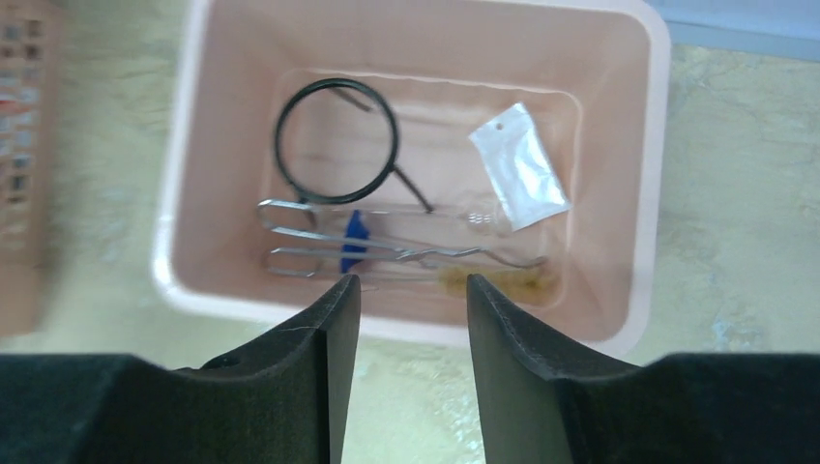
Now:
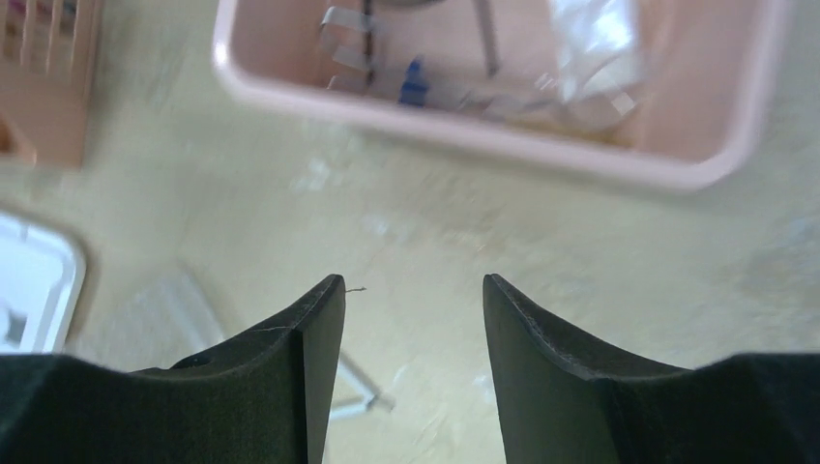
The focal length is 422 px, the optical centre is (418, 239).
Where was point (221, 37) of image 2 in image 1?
[163, 257]
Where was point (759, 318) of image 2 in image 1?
hidden
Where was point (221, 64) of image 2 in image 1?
[162, 280]
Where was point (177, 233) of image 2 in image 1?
hidden
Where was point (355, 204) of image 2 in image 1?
hidden
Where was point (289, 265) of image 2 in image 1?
hidden
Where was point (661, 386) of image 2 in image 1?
on the gripper
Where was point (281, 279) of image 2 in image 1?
hidden
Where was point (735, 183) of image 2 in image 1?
[659, 294]
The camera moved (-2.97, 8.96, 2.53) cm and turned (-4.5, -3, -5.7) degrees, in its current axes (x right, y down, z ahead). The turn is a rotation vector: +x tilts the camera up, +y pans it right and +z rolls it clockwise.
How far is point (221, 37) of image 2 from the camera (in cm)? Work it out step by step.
In image 1: (163, 257)
Lens distortion: small
Corrected for the turn = (163, 257) rotated by (4.5, 3, 5.7) degrees = (193, 200)
Parallax in y = 200 - 37 = 163 px
Pixels from centre = 200 - 239 = -39 px
Depth = (focal length * move down - pixels from centre * move ahead) / parallax = (422 * 8.96 - (-39) * 2.53) / 163 = (3781.12 - (-98.67)) / 163 = 3879.79 / 163 = 23.8 cm
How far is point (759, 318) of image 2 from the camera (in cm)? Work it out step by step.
In image 1: hidden, so can't triangulate
Estimated depth ~ 34.3 cm
